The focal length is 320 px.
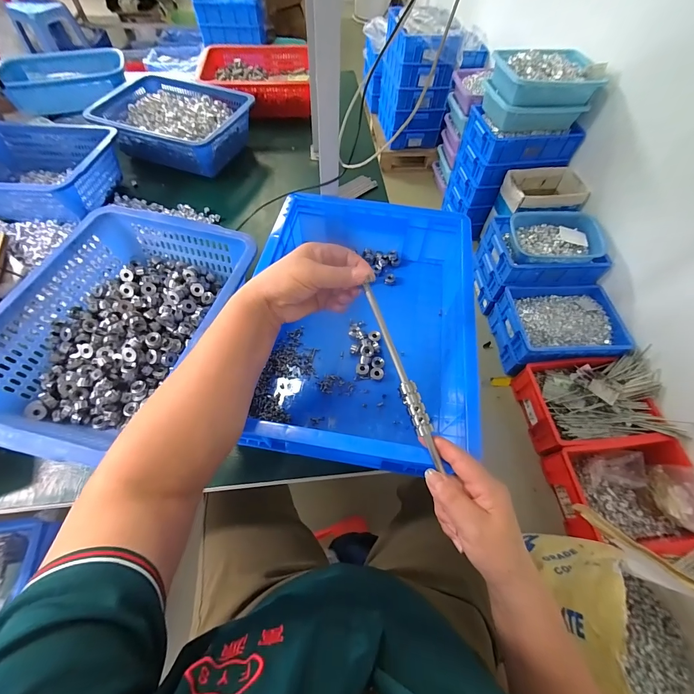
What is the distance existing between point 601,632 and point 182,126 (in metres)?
1.23

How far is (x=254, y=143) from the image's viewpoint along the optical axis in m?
0.82

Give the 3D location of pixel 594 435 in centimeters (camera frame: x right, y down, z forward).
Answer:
(85.4, 30.4, 110.6)

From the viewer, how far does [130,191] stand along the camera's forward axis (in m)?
0.71

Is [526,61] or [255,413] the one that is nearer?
[255,413]

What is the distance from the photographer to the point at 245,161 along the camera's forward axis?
0.80 meters

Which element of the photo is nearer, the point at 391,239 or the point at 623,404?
the point at 391,239

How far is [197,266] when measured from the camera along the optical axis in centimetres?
53.1

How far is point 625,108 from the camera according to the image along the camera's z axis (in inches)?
52.92

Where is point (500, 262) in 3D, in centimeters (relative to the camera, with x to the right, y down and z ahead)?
(65.9, -36.3, 137.8)

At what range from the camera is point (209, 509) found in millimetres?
585

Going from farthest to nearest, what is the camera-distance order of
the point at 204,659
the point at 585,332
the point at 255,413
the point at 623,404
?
the point at 585,332 > the point at 623,404 > the point at 255,413 > the point at 204,659

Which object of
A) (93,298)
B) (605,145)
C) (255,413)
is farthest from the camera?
(605,145)

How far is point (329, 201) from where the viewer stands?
1.792ft

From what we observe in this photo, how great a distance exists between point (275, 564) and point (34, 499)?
0.33 metres

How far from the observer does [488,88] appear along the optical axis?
1.43 metres

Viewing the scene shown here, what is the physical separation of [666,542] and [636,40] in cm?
184.9

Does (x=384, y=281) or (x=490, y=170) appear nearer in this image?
(x=384, y=281)

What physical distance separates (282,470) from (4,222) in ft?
2.42

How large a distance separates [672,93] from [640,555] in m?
1.73

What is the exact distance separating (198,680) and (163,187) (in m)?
0.84

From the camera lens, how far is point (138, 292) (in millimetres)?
485

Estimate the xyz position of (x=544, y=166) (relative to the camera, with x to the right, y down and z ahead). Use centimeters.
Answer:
(94.3, -86.3, 153.7)
